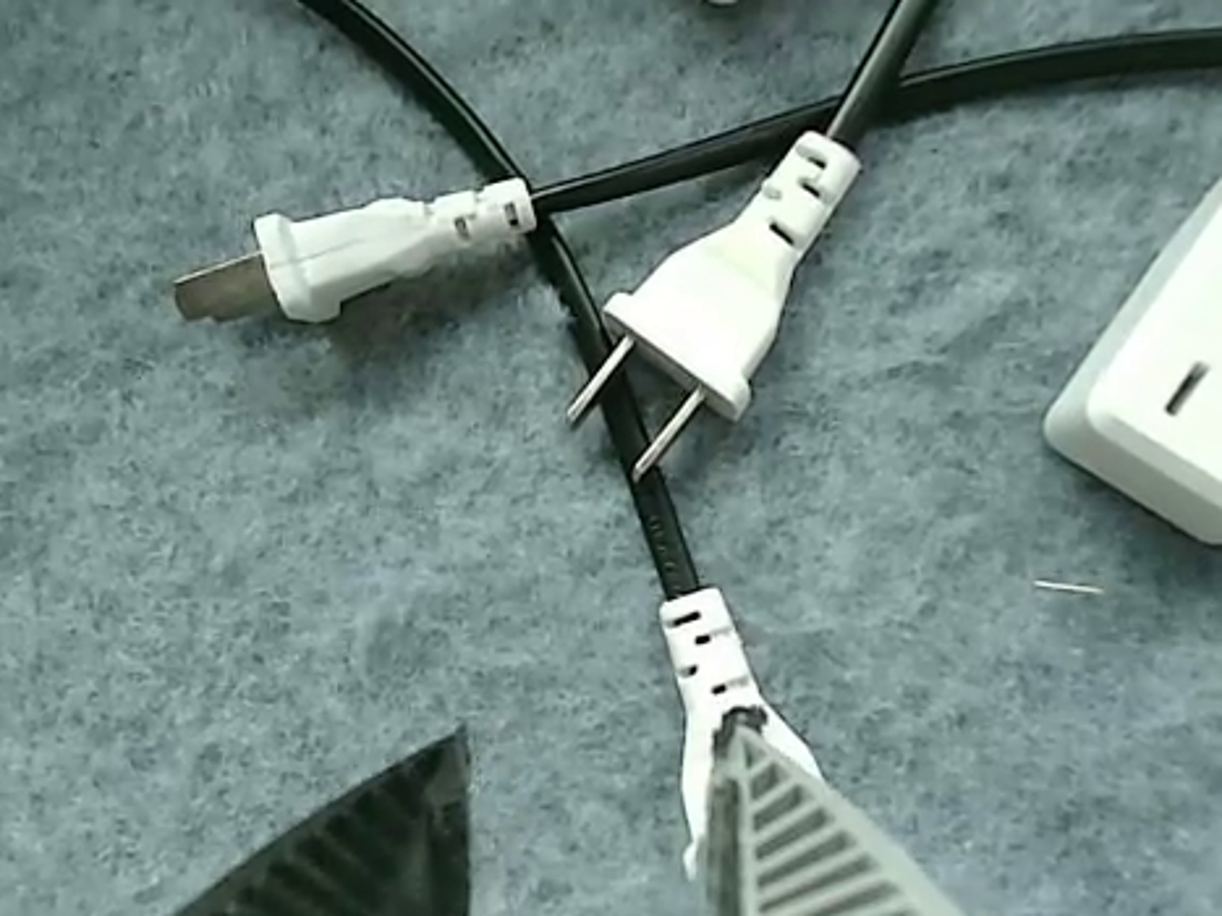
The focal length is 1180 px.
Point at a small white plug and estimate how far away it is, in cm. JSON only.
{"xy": [312, 263], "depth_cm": 16.6}
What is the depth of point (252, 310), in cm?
17.2
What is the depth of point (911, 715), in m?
0.167
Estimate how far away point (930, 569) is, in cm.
16.7
